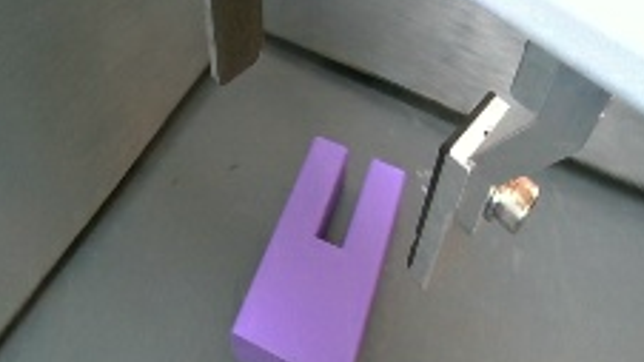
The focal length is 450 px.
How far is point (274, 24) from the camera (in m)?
0.311
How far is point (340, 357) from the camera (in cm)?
18.5
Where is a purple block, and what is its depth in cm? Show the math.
Pixel: (303, 314)
Edge pixels: (268, 250), (373, 293)
Size in the image = √((373 - 268)² + (293 - 250)²) = 113 px
True size ≈ 5.0 cm
Depth = focal length · true size / size in the image = 450 · 5.0 / 113 = 19.9 cm
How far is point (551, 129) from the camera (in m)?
0.090
